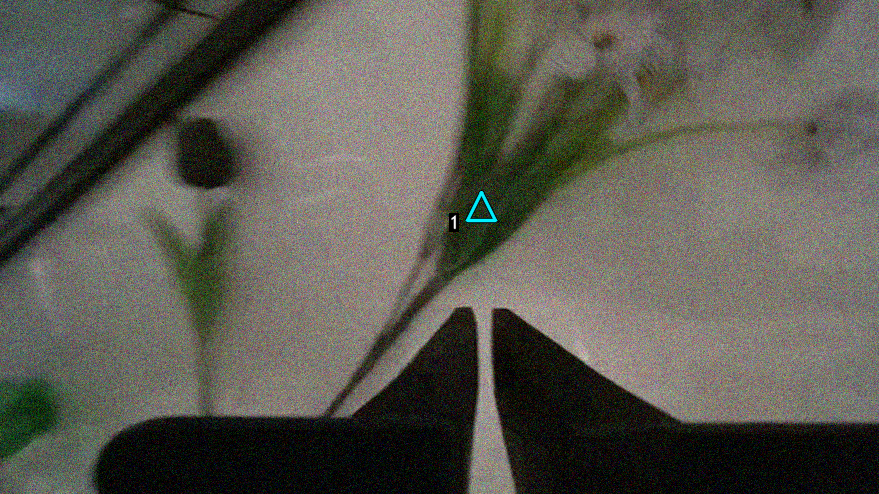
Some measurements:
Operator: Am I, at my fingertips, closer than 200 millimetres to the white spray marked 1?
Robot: Yes.
